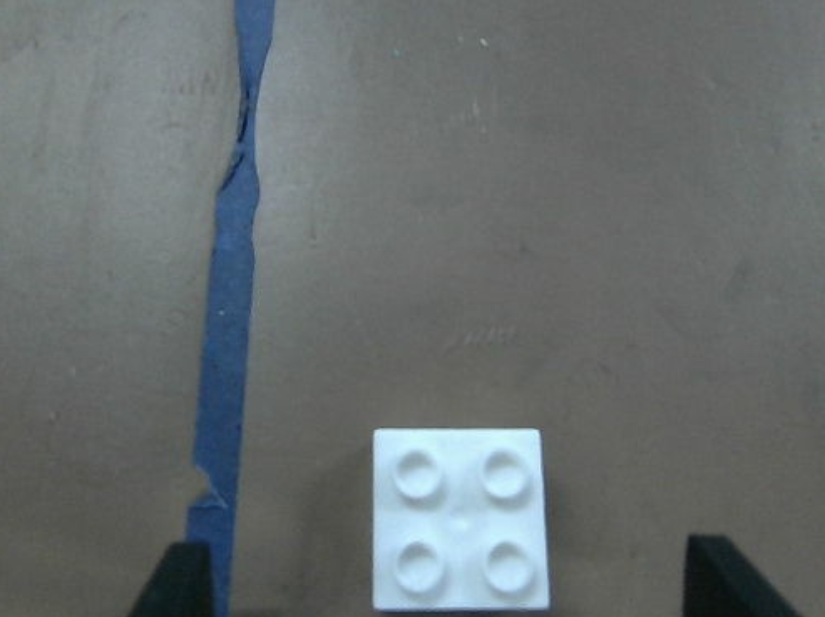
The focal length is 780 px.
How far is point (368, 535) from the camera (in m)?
0.160
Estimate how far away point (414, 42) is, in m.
0.191
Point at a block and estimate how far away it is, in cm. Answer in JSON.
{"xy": [459, 529], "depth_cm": 14.1}
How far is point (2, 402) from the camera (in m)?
0.167
